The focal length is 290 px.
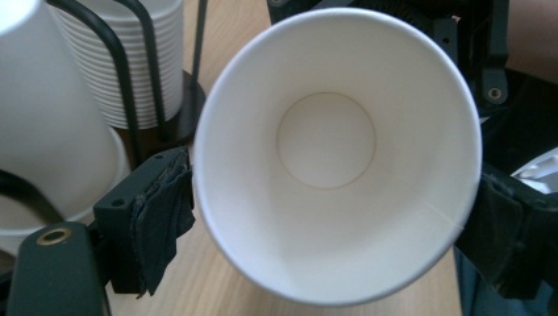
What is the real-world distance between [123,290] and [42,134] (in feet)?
0.233

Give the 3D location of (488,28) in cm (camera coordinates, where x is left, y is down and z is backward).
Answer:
(-9.3, -5.7, -12.5)

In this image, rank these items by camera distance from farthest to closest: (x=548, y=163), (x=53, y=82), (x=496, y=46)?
(x=548, y=163) → (x=496, y=46) → (x=53, y=82)

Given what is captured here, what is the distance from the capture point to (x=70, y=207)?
131 millimetres

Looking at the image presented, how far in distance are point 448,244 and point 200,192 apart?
0.065 m

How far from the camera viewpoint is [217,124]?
0.078 m

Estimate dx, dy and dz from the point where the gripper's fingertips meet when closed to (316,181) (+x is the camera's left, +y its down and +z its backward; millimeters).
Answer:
(-7, 3, -15)

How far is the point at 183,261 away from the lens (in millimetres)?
196

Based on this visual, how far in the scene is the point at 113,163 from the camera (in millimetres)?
152

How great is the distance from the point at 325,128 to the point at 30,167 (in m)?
0.114

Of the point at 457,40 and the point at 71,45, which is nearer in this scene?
the point at 457,40

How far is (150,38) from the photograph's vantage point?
156mm

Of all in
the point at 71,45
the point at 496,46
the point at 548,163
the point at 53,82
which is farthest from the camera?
the point at 548,163

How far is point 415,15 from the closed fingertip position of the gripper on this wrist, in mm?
96

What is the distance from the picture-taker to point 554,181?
1265 millimetres

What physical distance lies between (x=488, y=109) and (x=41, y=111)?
181 mm

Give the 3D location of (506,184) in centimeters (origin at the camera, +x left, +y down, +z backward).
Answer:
(-5.5, 0.6, -6.8)

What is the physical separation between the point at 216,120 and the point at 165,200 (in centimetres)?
2.5

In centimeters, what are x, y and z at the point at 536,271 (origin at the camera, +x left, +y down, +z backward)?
(-5.8, 2.6, -6.4)

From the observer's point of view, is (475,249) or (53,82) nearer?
(475,249)

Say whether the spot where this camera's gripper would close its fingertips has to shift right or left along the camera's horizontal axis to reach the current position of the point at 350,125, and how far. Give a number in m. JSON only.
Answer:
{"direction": "right", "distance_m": 0.020}

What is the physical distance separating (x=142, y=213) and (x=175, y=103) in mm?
194

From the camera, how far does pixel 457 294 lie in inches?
9.36

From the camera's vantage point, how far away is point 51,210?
0.105 metres

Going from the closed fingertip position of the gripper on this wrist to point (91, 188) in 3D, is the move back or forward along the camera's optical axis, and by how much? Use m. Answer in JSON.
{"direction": "forward", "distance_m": 0.024}

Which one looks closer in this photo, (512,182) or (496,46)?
(512,182)

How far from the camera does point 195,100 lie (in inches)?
10.45
